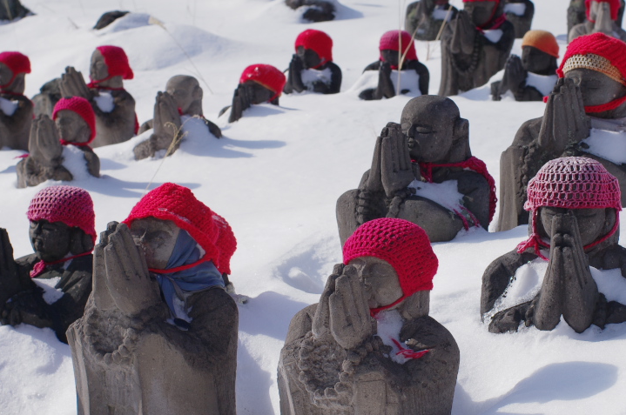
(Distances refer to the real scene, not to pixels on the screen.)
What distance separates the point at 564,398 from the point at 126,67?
21.1ft

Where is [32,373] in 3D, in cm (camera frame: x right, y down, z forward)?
(-116, 68, 368)

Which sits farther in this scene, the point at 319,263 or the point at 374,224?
the point at 319,263

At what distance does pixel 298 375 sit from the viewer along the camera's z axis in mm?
2701

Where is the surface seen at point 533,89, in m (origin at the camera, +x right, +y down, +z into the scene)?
(1.94, -1.04, 7.78)

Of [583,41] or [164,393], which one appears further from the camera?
[583,41]

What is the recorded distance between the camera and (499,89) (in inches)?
311

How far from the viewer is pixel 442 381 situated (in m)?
2.67

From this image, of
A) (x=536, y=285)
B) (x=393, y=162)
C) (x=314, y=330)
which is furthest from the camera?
(x=393, y=162)

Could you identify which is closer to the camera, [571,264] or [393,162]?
[571,264]

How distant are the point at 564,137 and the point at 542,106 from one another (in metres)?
3.30

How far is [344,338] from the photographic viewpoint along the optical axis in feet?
8.49

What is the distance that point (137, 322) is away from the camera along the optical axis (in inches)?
110

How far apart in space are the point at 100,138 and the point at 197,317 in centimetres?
562

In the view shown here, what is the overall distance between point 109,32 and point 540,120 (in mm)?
8482

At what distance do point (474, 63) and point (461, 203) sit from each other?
467cm

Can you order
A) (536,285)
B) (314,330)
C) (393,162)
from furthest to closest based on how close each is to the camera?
1. (393,162)
2. (536,285)
3. (314,330)

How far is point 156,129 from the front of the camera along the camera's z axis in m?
7.33

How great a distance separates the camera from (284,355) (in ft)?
9.08

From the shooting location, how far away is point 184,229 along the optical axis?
3.09 meters

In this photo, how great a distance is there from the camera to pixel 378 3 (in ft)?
45.2

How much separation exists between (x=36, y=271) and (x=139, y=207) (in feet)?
3.74

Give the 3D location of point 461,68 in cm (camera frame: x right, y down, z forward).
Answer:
(146, -136, 864)
